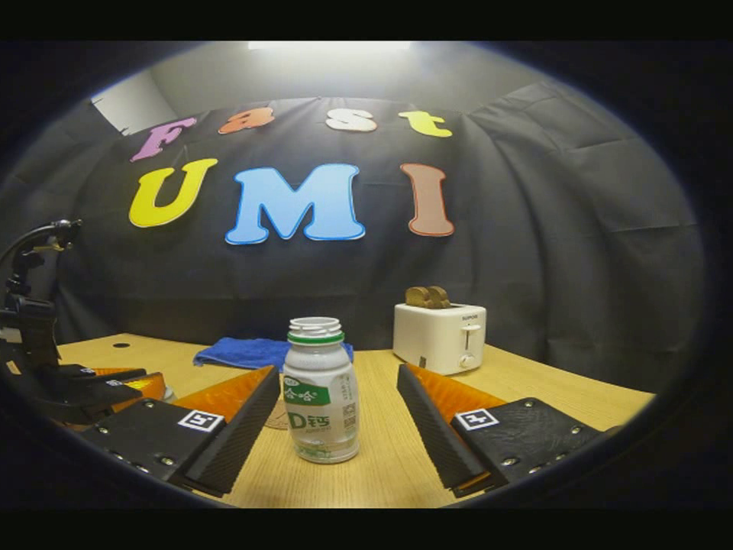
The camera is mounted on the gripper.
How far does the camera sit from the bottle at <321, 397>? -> About 16.6 cm
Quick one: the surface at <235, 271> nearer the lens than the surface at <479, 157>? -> Yes
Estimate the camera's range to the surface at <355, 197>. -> About 64.1 cm
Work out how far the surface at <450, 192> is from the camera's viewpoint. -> About 68.0 cm
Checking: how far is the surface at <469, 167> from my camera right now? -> About 70.6 cm
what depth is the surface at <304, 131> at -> About 65.3 cm
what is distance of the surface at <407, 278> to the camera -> About 64.4 cm
